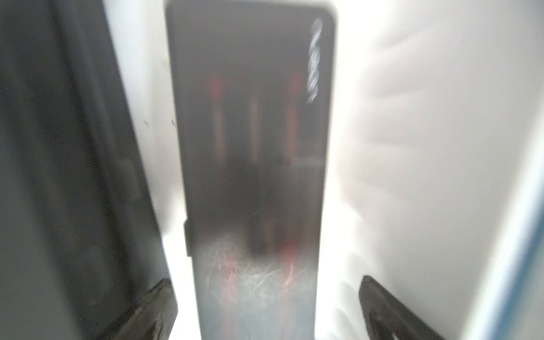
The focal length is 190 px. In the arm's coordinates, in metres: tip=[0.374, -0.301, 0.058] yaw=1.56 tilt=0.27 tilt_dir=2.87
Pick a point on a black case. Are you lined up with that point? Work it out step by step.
Black case: at (253, 132)
Spot straight below the gripper: (264, 244)
Error right in the image ~ -0.007 m
Error up in the image ~ 0.068 m
Image right, in the arm's axes = (cos(yaw), sin(yaw)) = (cos(1.56), sin(1.56)) = (0.011, 1.000)
Image up, in the arm's axes = (-sin(yaw), cos(yaw)) = (-1.000, 0.011)
Move = error right * image right + error up * image up = -0.007 * (0.011, 1.000) + 0.068 * (-1.000, 0.011) = (-0.068, -0.006) m
Goal = tip + move = (0.374, -0.301) + (-0.068, -0.006) = (0.306, -0.307) m
Distance to move = sqrt((-0.068)**2 + (-0.006)**2) = 0.068 m
Lined up (within 0.02 m)? 0.068 >= 0.02, so no
